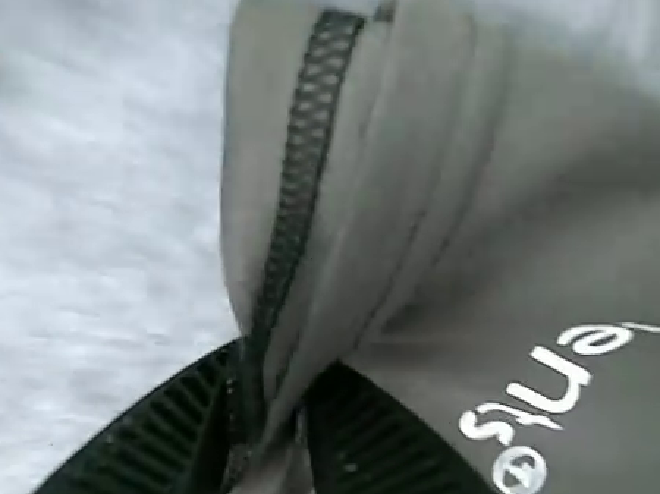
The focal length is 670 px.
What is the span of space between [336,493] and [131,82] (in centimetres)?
7.2

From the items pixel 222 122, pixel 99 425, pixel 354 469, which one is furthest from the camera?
pixel 99 425

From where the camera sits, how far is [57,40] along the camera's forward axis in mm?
105

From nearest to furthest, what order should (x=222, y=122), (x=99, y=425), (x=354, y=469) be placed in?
(x=354, y=469) < (x=222, y=122) < (x=99, y=425)

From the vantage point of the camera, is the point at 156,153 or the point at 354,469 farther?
the point at 156,153

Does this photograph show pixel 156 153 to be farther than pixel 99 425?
No

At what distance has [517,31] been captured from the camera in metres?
0.109

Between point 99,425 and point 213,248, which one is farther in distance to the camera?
point 99,425

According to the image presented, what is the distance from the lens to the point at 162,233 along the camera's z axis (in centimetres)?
12.5

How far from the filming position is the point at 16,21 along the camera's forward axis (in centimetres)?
10.3

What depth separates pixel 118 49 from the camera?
0.349ft

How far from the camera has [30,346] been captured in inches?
5.45

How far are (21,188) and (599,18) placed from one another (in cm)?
10.2

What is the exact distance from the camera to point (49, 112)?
11.1 cm

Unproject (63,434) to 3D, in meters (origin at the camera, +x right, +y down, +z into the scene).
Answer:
(-0.062, 0.044, 0.153)

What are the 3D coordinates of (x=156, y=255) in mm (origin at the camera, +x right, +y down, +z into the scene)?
(-34, 2, 128)

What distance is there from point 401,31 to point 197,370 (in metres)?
0.065

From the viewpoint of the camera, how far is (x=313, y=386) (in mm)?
113

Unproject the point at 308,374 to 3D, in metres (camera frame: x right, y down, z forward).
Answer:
(-0.004, 0.023, 0.118)

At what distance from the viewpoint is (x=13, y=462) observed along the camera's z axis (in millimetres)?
157

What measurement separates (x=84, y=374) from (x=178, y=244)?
0.135 ft

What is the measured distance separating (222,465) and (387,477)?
0.032 metres
